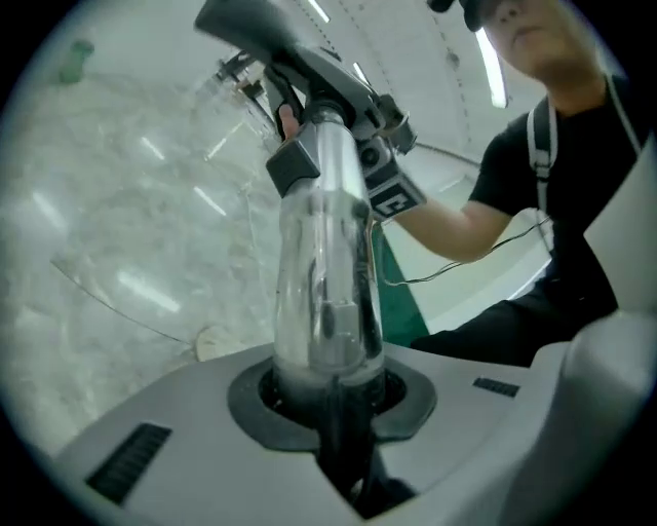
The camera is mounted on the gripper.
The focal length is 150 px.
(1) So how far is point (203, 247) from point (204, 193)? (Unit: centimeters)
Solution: I'd say 27.4 centimeters.
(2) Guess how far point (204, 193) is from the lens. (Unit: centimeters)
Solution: 53.2 centimeters from the camera.
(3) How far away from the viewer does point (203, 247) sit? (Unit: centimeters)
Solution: About 44.5 centimeters from the camera.
